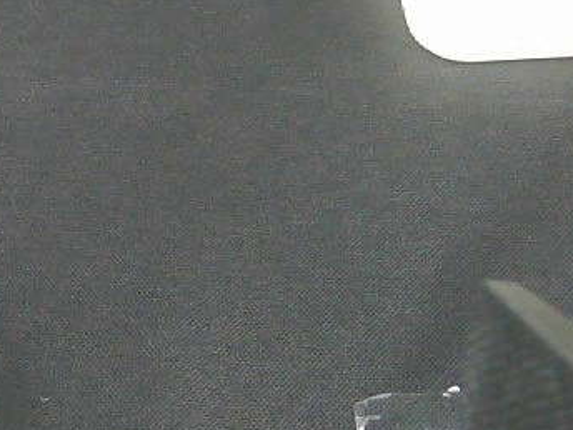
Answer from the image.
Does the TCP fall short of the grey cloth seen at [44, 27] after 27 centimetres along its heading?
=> yes
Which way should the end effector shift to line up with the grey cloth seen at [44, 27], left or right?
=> left
